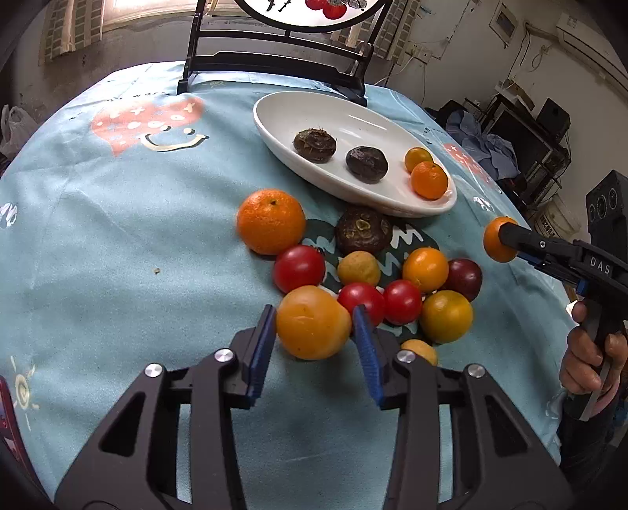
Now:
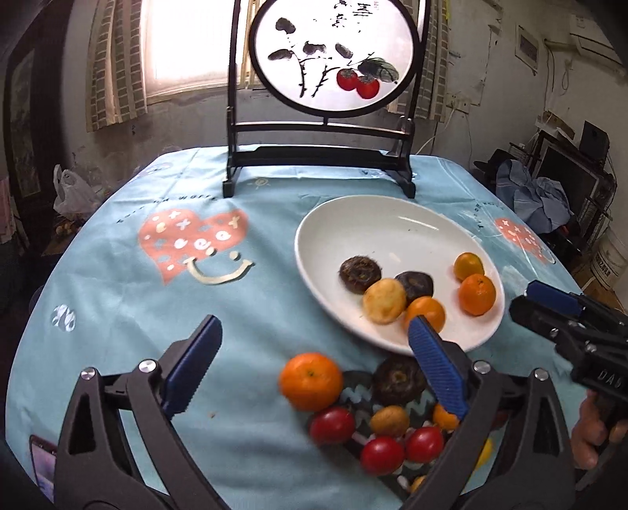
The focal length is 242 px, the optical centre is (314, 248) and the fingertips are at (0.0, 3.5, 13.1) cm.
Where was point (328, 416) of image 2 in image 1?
[293, 254]
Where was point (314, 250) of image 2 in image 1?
[271, 123]
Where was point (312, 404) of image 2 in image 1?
[274, 240]
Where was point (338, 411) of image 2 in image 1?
[304, 248]
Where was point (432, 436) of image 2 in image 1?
[409, 291]
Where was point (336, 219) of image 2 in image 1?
[291, 106]
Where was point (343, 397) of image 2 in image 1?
[306, 243]
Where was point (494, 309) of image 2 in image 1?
[446, 197]
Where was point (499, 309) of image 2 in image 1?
[452, 197]
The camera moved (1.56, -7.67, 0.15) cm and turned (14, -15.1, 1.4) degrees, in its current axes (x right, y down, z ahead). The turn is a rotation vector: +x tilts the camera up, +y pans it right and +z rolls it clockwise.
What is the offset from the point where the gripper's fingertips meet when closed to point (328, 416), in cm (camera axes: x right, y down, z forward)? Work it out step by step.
In image 1: (293, 254)
Lens distortion: too large to triangulate
Depth by eye ~ 13.2 cm
Right of the camera ~ 1.0 cm
Down from the camera ~ 11.1 cm
From the fingertips = (right, down, depth) - fingertips = (1.0, 11.1, 13.2) - (0.0, 3.5, 13.1) = (1.0, 7.6, 0.1) cm
Between the fingers? no
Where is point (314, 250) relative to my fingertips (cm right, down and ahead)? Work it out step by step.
In image 1: (271, 123)
Lens distortion: too large to triangulate
Depth by eye ~ 26.5 cm
Right of the camera = (x - centre x) * depth / focal length = (314 - 314) * 26.5 / 242 = 0.0 cm
Down from the camera = (y - centre y) * depth / focal length = (250 - 248) * 26.5 / 242 = 0.2 cm
From the fingertips = (right, down, depth) - fingertips = (0.0, 0.2, 26.5) - (0.0, 3.5, 13.1) = (0.0, -3.3, 13.4) cm
Between the fingers? no
